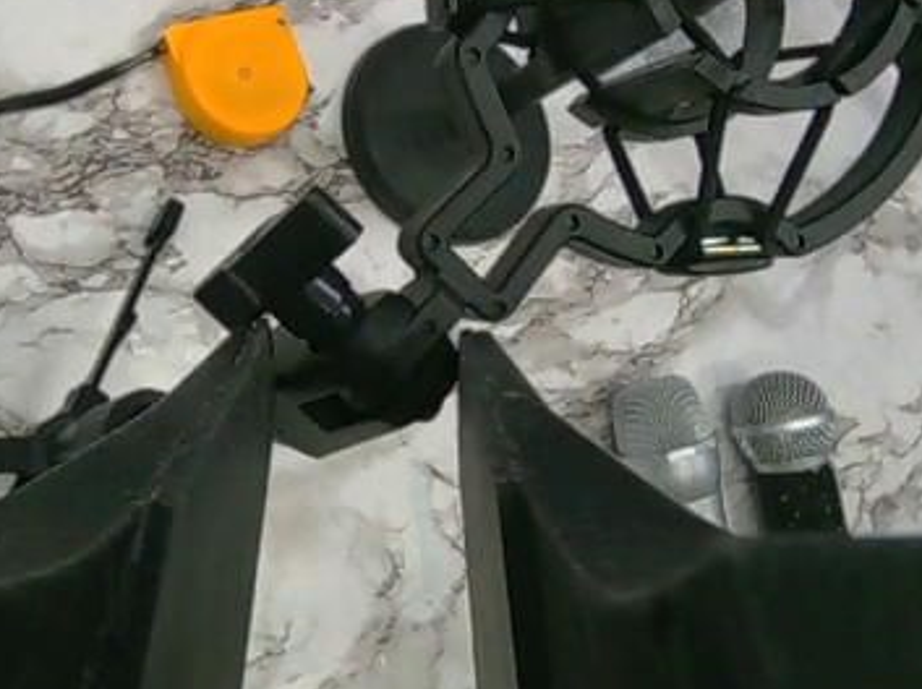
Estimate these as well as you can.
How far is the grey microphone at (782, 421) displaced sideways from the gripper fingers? 19.0 centimeters right
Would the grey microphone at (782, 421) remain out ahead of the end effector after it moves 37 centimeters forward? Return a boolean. false
